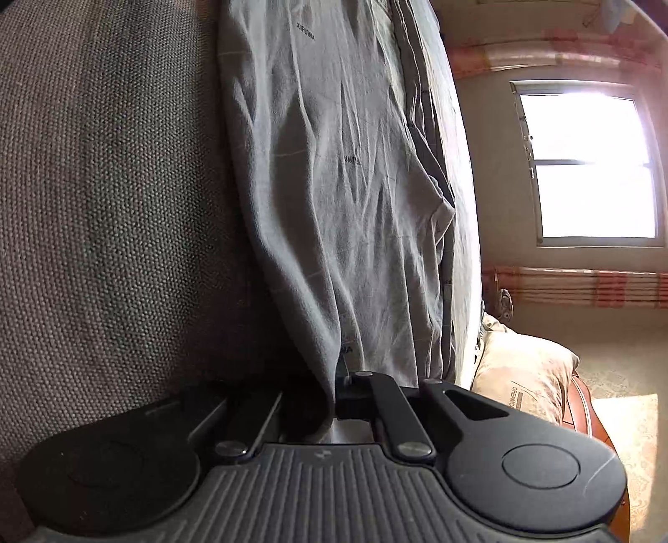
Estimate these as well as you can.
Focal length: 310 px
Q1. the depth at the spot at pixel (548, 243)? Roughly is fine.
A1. Roughly 205 cm from the viewpoint.

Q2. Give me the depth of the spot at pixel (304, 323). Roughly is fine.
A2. Maybe 9 cm.

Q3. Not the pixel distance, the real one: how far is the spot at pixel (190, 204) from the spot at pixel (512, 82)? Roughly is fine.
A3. Straight line: 289 cm.

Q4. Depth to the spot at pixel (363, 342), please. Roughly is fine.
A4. It's 18 cm away.

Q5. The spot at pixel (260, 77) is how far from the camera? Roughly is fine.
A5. 10 cm, roughly.

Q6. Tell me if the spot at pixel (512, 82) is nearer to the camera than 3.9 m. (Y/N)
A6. Y.

